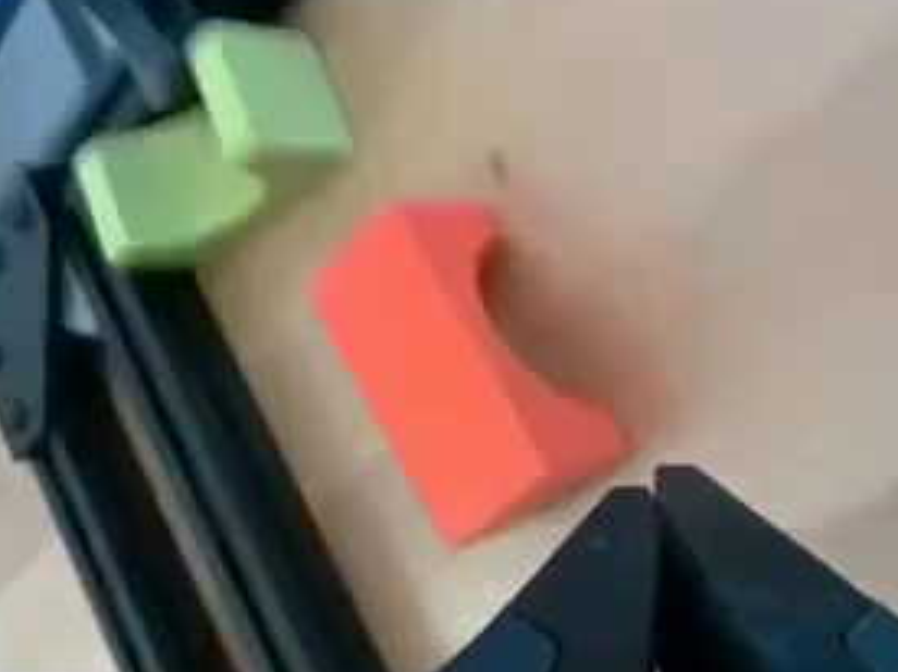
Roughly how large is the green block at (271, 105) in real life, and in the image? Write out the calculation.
Real size ~ 3.4 cm
Edges: (242, 24), (293, 165)
Size in the image = sqrt((293 - 242)**2 + (165 - 24)**2) = 150 px
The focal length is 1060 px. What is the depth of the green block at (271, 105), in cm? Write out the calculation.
Distance from the camera = focal length * real size / size in the image = 1060 * 3.4 / 150 = 24.0 cm
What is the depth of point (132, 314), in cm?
27.4
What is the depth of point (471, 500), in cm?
20.5
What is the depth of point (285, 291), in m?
0.270
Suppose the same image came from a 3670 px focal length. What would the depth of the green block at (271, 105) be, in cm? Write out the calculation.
Distance from the camera = focal length * real size / size in the image = 3670 * 3.4 / 150 = 83.2 cm
